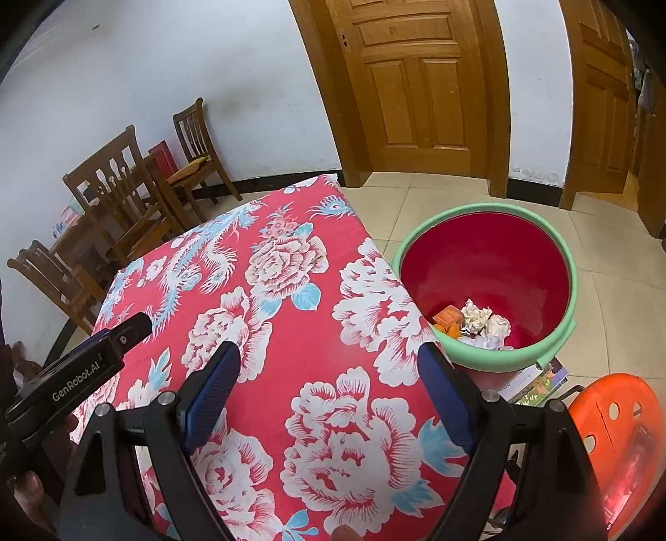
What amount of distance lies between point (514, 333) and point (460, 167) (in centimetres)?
129.1

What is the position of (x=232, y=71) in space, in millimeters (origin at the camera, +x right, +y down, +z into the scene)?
(-634, -1306, 1156)

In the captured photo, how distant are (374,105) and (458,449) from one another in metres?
1.621

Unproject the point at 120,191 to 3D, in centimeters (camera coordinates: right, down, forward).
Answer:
(-96.8, -38.9, 82.9)

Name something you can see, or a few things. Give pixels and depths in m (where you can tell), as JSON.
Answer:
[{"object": "orange carton", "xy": [448, 318], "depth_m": 0.436}, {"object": "orange plastic stool", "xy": [616, 429]}]

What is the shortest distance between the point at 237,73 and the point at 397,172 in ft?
4.097

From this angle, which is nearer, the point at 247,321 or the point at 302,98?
the point at 247,321

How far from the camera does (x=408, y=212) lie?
1.247m

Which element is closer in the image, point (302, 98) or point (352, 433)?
point (352, 433)

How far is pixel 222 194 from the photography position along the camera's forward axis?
208.2cm

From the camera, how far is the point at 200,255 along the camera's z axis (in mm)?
401

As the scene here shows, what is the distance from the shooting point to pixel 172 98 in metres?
1.405

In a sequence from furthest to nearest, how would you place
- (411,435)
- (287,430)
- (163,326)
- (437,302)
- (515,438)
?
(437,302) → (163,326) → (287,430) → (411,435) → (515,438)

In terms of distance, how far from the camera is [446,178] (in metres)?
1.382

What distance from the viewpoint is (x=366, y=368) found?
0.655 feet

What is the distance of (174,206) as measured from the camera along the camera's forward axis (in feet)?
4.138

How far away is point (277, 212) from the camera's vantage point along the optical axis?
16.77 inches

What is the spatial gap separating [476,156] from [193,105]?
196.6 centimetres
